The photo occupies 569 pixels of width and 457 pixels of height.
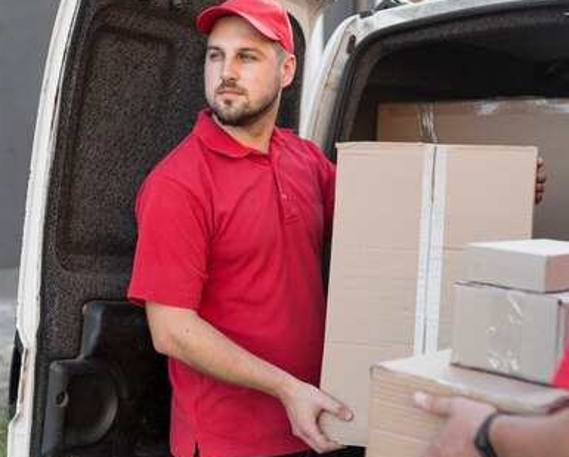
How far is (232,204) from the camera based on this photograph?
208 centimetres

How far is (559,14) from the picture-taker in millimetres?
2493

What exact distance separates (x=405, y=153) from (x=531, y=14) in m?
0.81

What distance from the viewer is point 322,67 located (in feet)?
9.35

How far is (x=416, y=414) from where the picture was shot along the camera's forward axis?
1.44 m

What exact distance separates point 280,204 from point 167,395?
1.74 feet

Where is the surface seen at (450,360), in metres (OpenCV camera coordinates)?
(0.25, 0.20, 1.55)

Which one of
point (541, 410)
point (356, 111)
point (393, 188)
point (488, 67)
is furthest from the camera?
point (488, 67)

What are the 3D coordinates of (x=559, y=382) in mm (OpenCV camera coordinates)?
(302, 168, 1116)

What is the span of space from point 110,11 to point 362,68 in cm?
90

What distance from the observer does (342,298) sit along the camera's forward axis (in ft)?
6.69

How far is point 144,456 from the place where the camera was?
2.29 meters

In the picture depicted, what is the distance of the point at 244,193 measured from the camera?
211cm

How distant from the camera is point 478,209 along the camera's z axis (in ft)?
6.45

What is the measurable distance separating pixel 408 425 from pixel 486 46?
2.14 metres

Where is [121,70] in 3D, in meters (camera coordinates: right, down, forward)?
(-0.37, -0.36, 2.25)

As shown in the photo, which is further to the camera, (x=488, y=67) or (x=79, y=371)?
(x=488, y=67)

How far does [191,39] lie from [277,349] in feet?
2.60

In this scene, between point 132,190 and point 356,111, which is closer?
point 132,190

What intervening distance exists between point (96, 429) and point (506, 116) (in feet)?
4.71

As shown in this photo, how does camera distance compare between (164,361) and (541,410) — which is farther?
(164,361)

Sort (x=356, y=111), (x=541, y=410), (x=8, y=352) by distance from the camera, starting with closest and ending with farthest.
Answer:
(x=541, y=410) < (x=356, y=111) < (x=8, y=352)

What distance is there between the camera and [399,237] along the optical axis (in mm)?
1994
